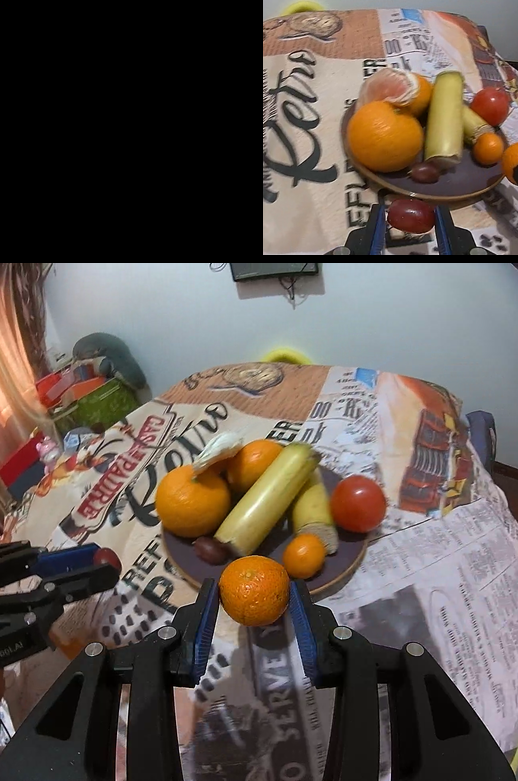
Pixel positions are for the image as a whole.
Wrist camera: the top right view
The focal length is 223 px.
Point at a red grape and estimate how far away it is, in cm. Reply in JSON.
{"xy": [411, 214], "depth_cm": 11.6}
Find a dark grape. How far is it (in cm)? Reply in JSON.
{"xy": [426, 173], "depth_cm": 19.8}
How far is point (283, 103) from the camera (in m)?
0.247
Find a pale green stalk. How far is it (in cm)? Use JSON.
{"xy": [444, 118], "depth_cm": 21.3}
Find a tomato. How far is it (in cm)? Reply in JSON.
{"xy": [491, 106], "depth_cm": 25.2}
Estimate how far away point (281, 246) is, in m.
0.152
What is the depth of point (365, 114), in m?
0.179
